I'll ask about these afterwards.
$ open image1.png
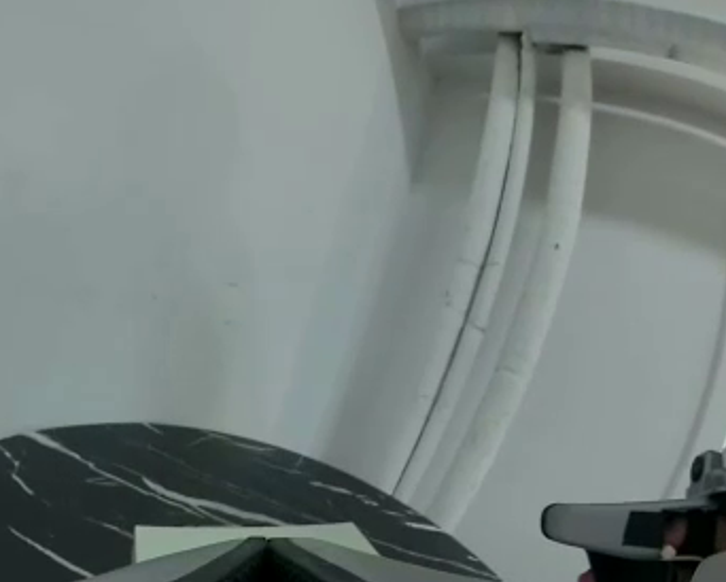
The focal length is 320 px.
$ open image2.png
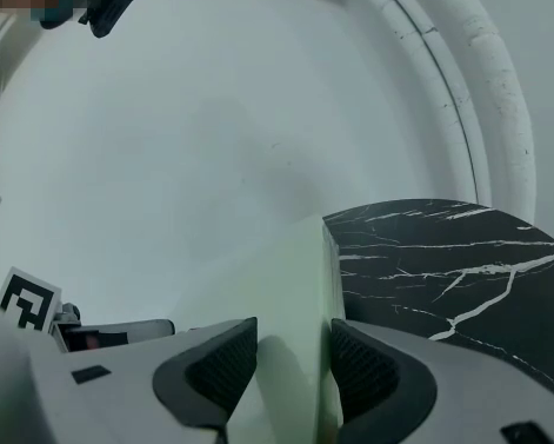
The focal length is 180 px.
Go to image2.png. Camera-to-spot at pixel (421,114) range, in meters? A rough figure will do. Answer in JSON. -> {"answer_m": 0.55}
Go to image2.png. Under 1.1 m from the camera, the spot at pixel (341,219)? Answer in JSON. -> {"answer": true}
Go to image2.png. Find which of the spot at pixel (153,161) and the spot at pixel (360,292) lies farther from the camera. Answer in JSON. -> {"answer": "spot at pixel (153,161)"}
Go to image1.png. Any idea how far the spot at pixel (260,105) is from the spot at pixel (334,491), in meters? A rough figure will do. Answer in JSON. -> {"answer_m": 0.70}
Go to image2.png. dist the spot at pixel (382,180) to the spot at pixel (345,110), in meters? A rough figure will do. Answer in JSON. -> {"answer_m": 0.31}
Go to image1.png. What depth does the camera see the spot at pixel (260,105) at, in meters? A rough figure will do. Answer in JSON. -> {"answer_m": 0.57}
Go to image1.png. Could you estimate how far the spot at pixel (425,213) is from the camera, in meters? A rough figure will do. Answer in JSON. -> {"answer_m": 1.14}
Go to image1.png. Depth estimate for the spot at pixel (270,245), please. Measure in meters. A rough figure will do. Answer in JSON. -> {"answer_m": 0.65}
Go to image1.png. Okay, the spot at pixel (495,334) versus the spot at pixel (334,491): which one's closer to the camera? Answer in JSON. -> {"answer": "spot at pixel (334,491)"}
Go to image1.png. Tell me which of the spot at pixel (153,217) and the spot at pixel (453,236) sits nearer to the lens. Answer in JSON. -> {"answer": "spot at pixel (153,217)"}
